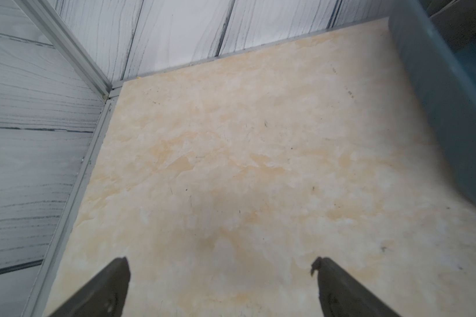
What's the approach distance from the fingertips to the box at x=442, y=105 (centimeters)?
12.7 centimeters
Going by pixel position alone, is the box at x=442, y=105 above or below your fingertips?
above
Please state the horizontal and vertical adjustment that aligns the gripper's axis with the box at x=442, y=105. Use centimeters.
right: 22.1 centimeters, up: 4.3 centimeters
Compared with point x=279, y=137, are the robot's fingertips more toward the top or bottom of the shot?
bottom
